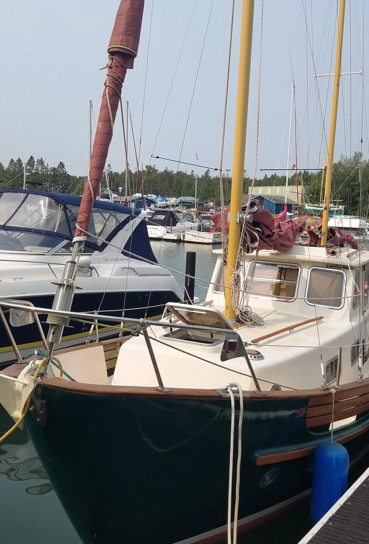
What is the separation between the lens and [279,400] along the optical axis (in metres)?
4.20

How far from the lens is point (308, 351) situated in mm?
4973

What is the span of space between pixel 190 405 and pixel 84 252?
266 inches

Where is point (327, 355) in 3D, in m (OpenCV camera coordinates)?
(1.63, 0.95, 5.23)

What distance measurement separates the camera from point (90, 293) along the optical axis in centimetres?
922

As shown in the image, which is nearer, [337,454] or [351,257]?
[337,454]

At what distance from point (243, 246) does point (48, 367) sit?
2733 millimetres

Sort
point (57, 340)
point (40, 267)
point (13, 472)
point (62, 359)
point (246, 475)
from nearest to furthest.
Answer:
1. point (57, 340)
2. point (246, 475)
3. point (62, 359)
4. point (13, 472)
5. point (40, 267)

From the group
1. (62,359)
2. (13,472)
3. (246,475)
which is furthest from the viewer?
(13,472)

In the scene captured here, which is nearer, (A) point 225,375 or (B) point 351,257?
(A) point 225,375

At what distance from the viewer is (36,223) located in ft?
31.8

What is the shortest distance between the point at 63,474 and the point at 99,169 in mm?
2473

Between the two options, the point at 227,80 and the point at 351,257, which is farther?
the point at 351,257

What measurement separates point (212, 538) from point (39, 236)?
689 cm

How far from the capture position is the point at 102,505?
3.72m

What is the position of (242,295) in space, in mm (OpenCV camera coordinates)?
(691, 278, 5457)

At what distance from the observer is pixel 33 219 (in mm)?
9744

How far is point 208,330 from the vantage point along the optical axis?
357cm

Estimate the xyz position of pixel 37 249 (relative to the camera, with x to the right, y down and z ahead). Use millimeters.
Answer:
(-2930, -450, 9265)

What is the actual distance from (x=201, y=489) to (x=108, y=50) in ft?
12.6

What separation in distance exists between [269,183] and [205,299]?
62485 mm

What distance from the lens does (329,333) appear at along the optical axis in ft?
18.1

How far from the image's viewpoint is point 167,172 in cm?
2664
